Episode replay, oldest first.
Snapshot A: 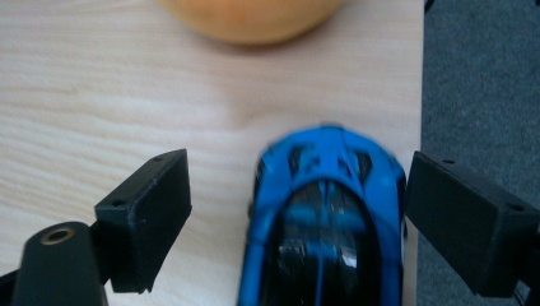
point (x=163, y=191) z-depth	8 centimeters
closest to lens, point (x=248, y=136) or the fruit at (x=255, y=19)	the fruit at (x=255, y=19)
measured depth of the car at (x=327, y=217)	11 centimeters
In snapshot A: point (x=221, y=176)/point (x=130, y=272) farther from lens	point (x=221, y=176)
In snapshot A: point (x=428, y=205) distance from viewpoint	8 centimeters
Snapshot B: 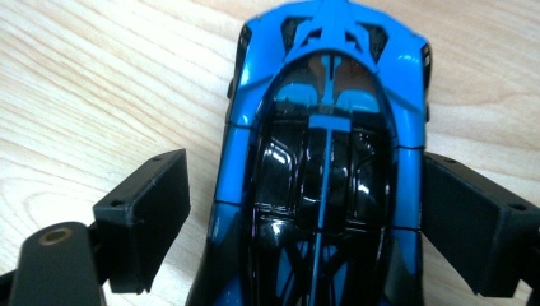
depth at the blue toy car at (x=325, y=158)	7 centimeters
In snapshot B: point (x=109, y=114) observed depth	12 centimeters
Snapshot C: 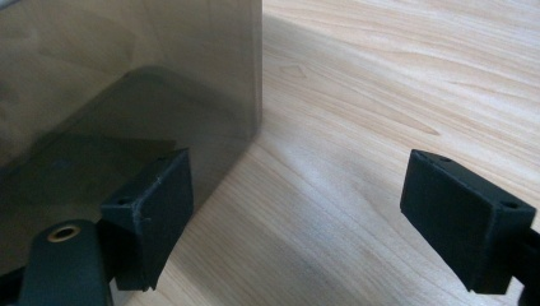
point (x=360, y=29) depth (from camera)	22 centimeters
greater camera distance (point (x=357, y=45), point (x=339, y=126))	point (x=357, y=45)
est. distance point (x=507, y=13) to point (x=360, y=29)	12 centimeters
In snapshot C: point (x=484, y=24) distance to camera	21 centimeters
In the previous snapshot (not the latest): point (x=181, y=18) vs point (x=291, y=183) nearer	point (x=291, y=183)
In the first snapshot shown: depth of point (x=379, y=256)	11 centimeters
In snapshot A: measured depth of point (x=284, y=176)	13 centimeters
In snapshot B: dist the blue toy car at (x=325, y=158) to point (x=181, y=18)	10 centimeters
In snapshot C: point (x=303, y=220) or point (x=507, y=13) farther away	point (x=507, y=13)
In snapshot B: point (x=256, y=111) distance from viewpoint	8 centimeters
